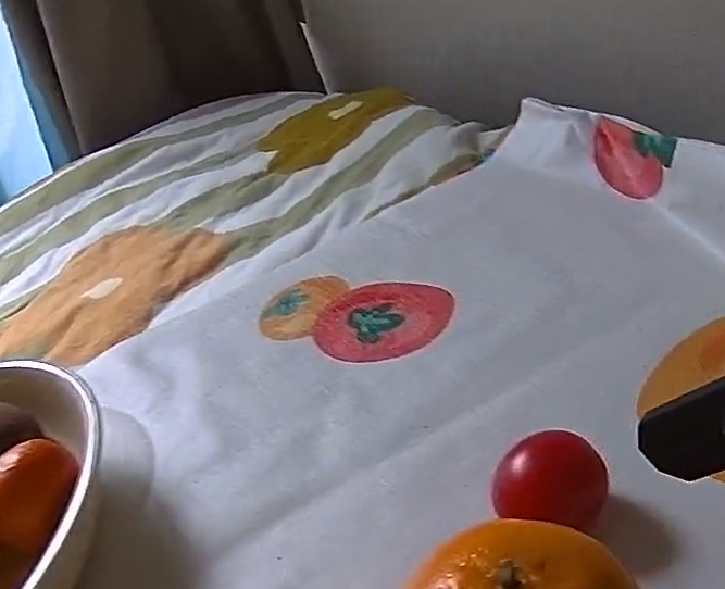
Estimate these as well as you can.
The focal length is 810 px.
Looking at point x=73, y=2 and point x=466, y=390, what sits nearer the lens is point x=466, y=390.
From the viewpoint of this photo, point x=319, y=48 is 1539 millimetres away.
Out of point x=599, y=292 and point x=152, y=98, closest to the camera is point x=599, y=292.
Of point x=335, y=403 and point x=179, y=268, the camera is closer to point x=335, y=403.
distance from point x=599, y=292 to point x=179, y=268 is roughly 632 millimetres
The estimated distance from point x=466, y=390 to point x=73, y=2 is 1329 millimetres.
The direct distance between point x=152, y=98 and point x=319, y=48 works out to 329 millimetres.
